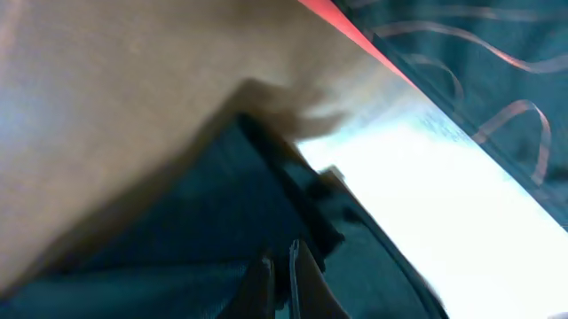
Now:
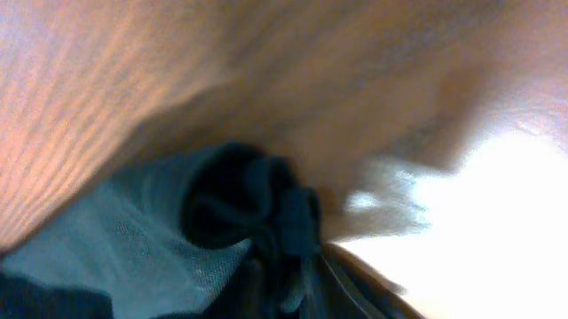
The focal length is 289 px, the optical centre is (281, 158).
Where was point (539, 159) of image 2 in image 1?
[383, 185]
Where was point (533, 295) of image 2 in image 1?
[406, 248]
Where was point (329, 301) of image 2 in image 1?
on the gripper
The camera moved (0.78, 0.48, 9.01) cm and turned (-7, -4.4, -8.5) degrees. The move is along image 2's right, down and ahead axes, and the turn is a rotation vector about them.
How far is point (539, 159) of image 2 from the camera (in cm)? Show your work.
In image 1: (383, 185)
Lens distortion: small
Without the rotation = (383, 185) rotated by (7, 4.4, 8.5) degrees = (405, 167)
Shift in x = 405 - 539 = -134 px
Pixels from centre = 405 - 281 = 124 px
Depth = (focal length * move right - pixels from centre * move ahead) / shift = (289 * 0.78 - 124 * 9.01) / (-134) = (225.42 - 1117.24) / (-134) = -891.82 / (-134) = 6.7 cm
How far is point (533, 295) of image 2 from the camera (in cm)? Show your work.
In image 1: (406, 248)
Lens distortion: small
Without the rotation = (406, 248) rotated by (7, 4.4, 8.5) degrees = (416, 232)
Shift in x = 416 - 533 = -117 px
Pixels from centre = 416 - 281 = 135 px
Depth = (focal length * move right - pixels from centre * move ahead) / shift = (289 * 0.78 - 135 * 9.01) / (-117) = (225.42 - 1216.35) / (-117) = -990.93 / (-117) = 8.5 cm
